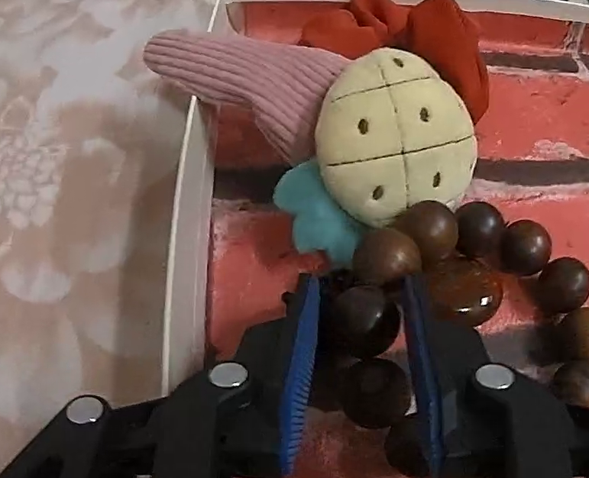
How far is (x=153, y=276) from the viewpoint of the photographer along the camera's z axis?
16.6 centimetres

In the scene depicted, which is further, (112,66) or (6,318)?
(112,66)

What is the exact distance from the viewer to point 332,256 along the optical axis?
6.01 inches

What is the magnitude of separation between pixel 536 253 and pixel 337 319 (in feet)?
0.24

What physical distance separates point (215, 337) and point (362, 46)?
12.2 centimetres

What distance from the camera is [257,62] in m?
0.16

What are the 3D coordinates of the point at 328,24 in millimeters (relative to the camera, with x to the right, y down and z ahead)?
(13, -91, 185)

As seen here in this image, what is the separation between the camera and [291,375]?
8.5 centimetres

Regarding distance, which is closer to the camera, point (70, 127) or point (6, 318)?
point (6, 318)

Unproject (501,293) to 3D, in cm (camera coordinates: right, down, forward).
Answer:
(6.8, 2.0, 14.6)

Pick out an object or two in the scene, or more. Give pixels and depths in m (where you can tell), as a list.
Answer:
- brown wooden bead bracelet (520, 250)
- white-rimmed tray (188, 235): 0.143 m
- cream plush hair tie (397, 143)

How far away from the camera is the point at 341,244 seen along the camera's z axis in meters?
0.15

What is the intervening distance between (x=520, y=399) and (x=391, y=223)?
0.09 meters

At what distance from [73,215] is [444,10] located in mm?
168

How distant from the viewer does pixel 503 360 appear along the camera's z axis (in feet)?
0.47

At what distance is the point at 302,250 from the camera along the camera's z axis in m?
0.15

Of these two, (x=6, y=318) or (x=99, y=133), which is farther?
(x=99, y=133)

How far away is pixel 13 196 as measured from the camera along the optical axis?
0.582 ft
